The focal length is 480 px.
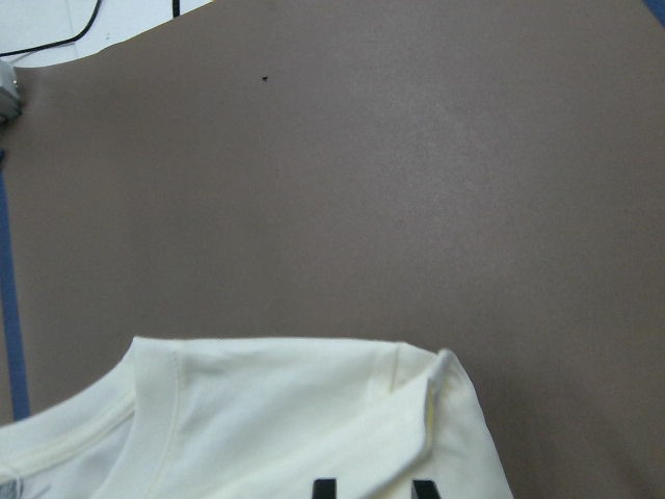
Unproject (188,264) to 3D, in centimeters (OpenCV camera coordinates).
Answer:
(-8.0, 0.9, 26.4)

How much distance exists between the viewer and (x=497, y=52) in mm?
271

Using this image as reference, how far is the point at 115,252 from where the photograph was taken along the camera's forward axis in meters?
0.275

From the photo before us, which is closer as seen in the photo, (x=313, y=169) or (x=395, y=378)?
(x=395, y=378)

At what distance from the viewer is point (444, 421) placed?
7.87 inches

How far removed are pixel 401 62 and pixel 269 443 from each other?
21.9 cm

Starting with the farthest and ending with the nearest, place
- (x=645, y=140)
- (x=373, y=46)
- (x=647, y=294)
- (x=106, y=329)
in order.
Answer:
(x=373, y=46) → (x=106, y=329) → (x=645, y=140) → (x=647, y=294)

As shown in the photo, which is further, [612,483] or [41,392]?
[41,392]

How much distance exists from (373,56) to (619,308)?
7.46 inches

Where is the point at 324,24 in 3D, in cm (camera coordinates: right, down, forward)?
(-0.6, -14.0, 30.1)

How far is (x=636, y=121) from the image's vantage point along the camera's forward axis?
243 mm

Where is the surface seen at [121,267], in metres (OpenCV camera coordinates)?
(-0.120, 0.011, 0.271)

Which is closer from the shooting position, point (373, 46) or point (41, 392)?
point (41, 392)

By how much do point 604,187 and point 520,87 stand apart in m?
0.071

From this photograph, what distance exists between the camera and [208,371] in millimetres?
241

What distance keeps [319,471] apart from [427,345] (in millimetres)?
74

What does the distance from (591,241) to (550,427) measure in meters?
0.088

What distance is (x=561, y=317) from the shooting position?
219 millimetres

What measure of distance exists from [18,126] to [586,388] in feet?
1.204

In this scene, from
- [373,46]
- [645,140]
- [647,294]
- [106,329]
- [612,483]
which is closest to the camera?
[612,483]

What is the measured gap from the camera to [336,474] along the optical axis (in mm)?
205

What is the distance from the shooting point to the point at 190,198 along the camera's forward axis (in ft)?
0.910

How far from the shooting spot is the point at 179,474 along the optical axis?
228 millimetres
